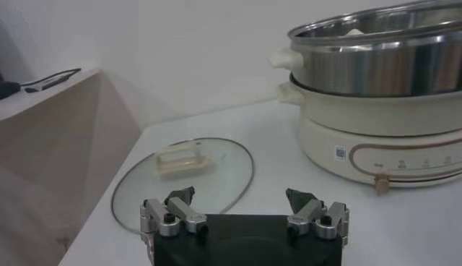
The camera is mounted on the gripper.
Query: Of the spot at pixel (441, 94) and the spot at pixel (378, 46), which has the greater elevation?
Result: The spot at pixel (378, 46)
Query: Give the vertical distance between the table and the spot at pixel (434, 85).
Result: 16.5 cm
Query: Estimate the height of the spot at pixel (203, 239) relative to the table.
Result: 18.8 cm
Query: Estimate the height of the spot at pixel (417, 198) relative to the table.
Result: 0.0 cm
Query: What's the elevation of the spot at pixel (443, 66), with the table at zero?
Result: 18.5 cm
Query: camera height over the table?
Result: 28.2 cm
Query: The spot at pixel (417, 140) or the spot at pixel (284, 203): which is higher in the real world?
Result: The spot at pixel (417, 140)
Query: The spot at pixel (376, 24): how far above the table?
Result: 19.3 cm
